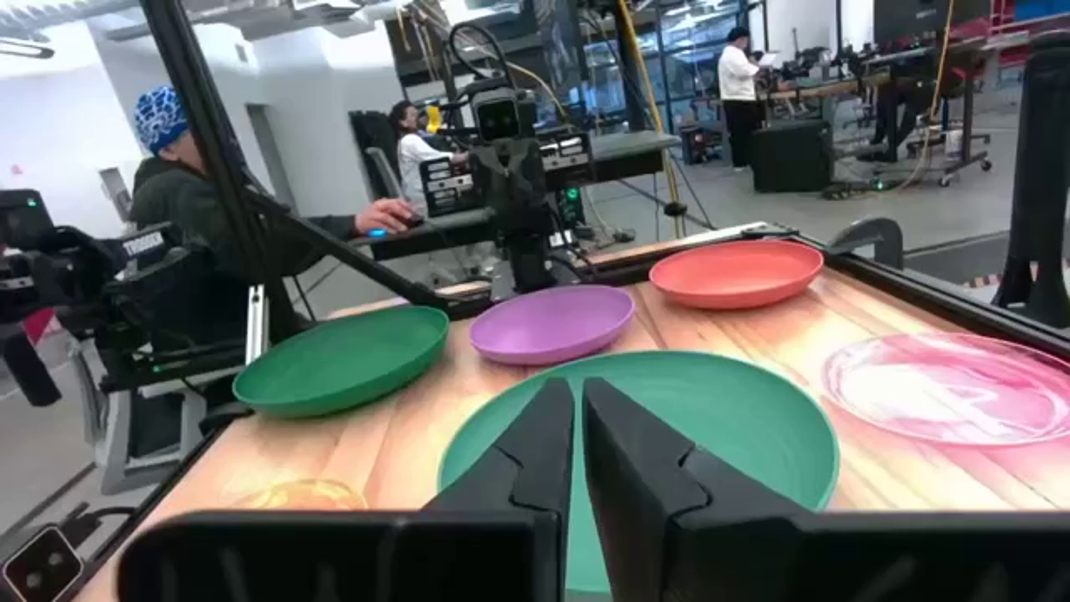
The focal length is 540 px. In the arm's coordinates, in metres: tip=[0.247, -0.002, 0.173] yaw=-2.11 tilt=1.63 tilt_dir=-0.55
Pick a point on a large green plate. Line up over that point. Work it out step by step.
Large green plate: pixel (726, 402)
Going straight down, the gripper lands: below the image
Error right in the image ≈ 0.108 m
Error up in the image ≈ 0.286 m
Image right, in the arm's axes = (cos(yaw), sin(yaw)) = (cos(-2.11), sin(-2.11)) = (-0.513, -0.858)
Image up, in the arm's axes = (-sin(yaw), cos(yaw)) = (0.858, -0.513)
Move = error right × image right + error up × image up = 0.108 × (-0.513, -0.858) + 0.286 × (0.858, -0.513) = (0.190, -0.239) m
New position = tip + move = (0.247, -0.002) + (0.190, -0.239) = (0.437, -0.241) m
Distance to move = √(0.190² + (-0.239)²) = 0.305 m
Lined up before moving (within 0.02 m)? 0.305 ≥ 0.02, so no
